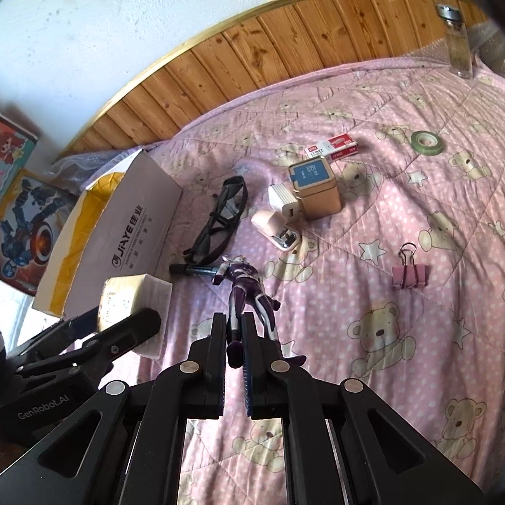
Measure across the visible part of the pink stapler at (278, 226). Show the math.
Physical size ~ 2.9 cm
Endpoints: (267, 238), (286, 219)
Size in the image = sqrt((286 - 267)**2 + (238 - 219)**2) = 27 px
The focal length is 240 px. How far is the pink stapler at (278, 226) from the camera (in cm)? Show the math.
Distance = focal length * physical size / size in the image = 240 * 2.9 / 27 = 25.8 cm
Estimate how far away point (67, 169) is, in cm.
74.3
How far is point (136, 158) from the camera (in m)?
0.354
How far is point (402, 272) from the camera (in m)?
0.174
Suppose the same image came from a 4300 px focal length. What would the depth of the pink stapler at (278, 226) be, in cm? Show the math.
Distance = focal length * physical size / size in the image = 4300 * 2.9 / 27 = 461.9 cm
